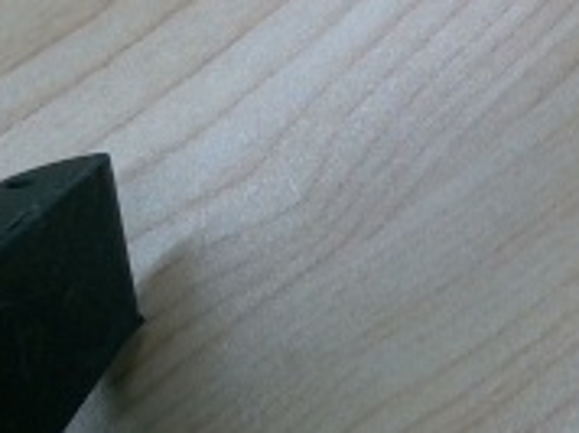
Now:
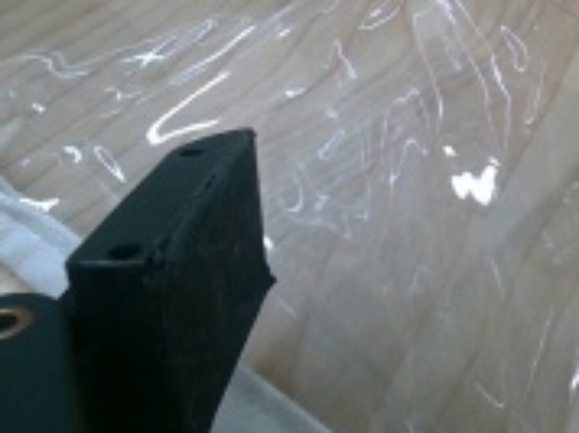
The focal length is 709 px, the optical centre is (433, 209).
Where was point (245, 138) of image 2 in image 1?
on the gripper
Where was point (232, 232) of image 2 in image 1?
on the gripper
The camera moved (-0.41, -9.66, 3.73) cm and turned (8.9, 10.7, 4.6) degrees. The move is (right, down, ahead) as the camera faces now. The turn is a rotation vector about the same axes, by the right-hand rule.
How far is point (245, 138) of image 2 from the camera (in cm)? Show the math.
In image 1: it moves with the camera, so can't triangulate
Depth: about 9.5 cm
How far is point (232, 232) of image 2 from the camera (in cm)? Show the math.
In image 1: it moves with the camera, so can't triangulate
Depth: about 8.7 cm
